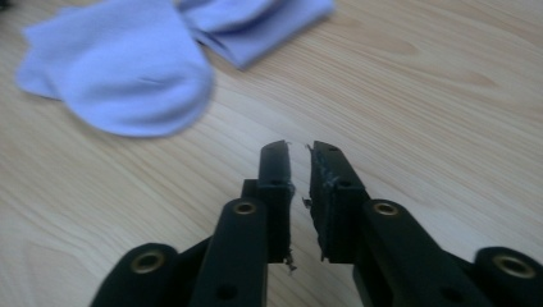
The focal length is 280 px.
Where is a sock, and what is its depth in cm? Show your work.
Pixel: (115, 60)
Edge pixels: (19, 68), (210, 68)
Apparent span = 210 - 19 = 191 px
Real span ≈ 11.6 cm
Depth = focal length · real span / apparent span = 280 · 11.6 / 191 = 17.0 cm
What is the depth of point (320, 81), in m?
0.173
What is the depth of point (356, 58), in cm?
18.1
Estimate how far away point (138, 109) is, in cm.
16.2
